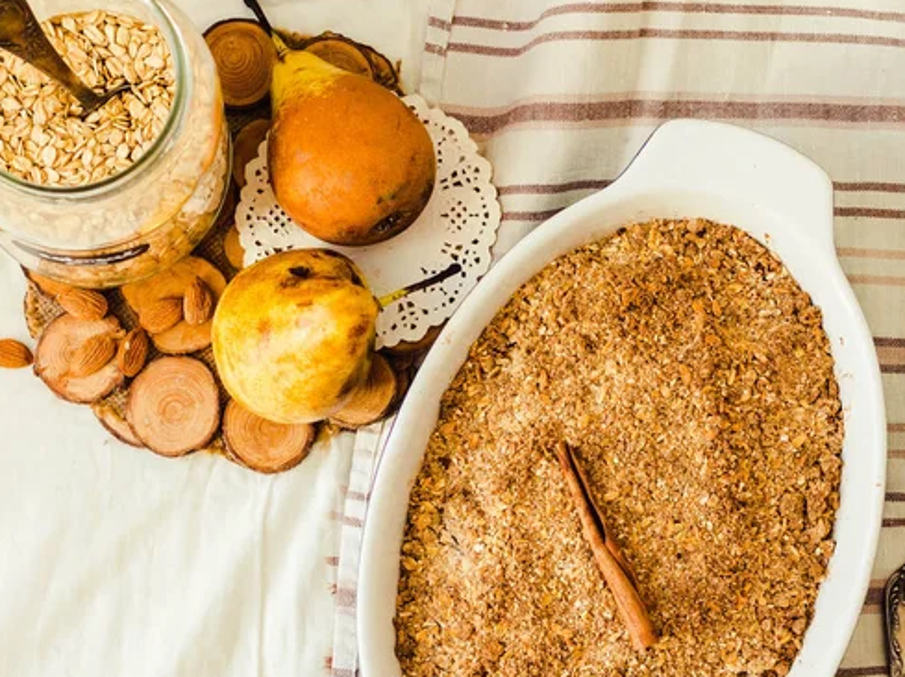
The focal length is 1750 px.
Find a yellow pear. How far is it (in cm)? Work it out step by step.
Position in the image: (300, 332)
Endpoints: (224, 385), (459, 263)
Size in the image = √((459 − 224)² + (385 − 263)²) = 265 px
True size ≈ 10.5 cm
Depth = focal length × true size ÷ size in the image = 1750 × 10.5 ÷ 265 = 69.3 cm
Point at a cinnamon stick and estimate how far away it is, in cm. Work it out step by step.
Position in the image: (607, 553)
Endpoints: (559, 444), (648, 646)
Size in the image = √((648 − 559)² + (646 − 444)²) = 221 px
True size ≈ 8.8 cm
Depth = focal length × true size ÷ size in the image = 1750 × 8.8 ÷ 221 = 69.7 cm
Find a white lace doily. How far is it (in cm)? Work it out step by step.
Position in the image: (413, 246)
Endpoints: (239, 237), (498, 224)
Size in the image = √((498 − 239)² + (237 − 224)²) = 259 px
True size ≈ 11.2 cm
Depth = focal length × true size ÷ size in the image = 1750 × 11.2 ÷ 259 = 75.7 cm
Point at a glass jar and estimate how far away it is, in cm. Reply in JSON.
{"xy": [121, 200], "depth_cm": 69.5}
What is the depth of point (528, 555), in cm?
70.6
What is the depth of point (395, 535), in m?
0.719
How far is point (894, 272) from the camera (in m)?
0.769
